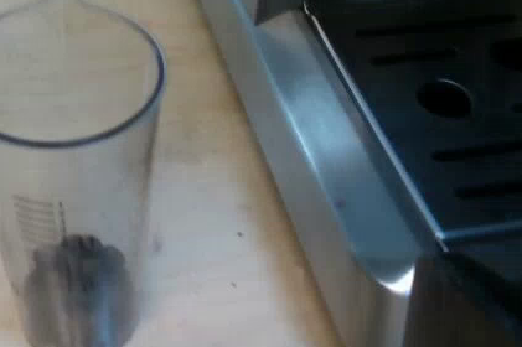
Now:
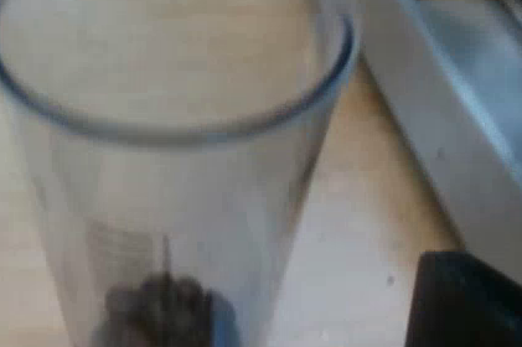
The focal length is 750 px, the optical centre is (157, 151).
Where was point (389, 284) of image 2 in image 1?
[239, 237]
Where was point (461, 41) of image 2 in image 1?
[283, 63]
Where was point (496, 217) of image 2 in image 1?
[299, 187]
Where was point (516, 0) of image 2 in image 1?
[323, 31]
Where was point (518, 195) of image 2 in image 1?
[308, 173]
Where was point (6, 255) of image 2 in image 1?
out of view
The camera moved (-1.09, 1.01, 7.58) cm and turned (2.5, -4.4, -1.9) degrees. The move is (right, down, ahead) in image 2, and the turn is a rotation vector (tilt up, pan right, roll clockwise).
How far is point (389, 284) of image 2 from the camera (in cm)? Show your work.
In image 1: (239, 237)
Lens distortion: small
Without the rotation = (239, 237) rotated by (-2.5, 4.4, 1.9) degrees = (295, 275)
Shift in x = 295 − 389 = -94 px
Pixels from centre = 295 − 157 = 138 px
Depth = (focal length × move right − pixels from centre × move ahead) ÷ shift = (750 × (-1.09) − 138 × 7.58) ÷ (-94) = (-817.5 − 1046.04) ÷ (-94) = -1863.54 ÷ (-94) = 19.8 cm
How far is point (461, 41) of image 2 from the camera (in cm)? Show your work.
In image 1: (283, 63)
Lens distortion: small
Without the rotation = (283, 63) rotated by (-2.5, 4.4, 1.9) degrees = (345, 100)
Shift in x = 345 − 461 = -116 px
Pixels from centre = 345 − 157 = 188 px
Depth = (focal length × move right − pixels from centre × move ahead) ÷ shift = (750 × (-1.09) − 188 × 7.58) ÷ (-116) = (-817.5 − 1425.04) ÷ (-116) = -2242.54 ÷ (-116) = 19.3 cm
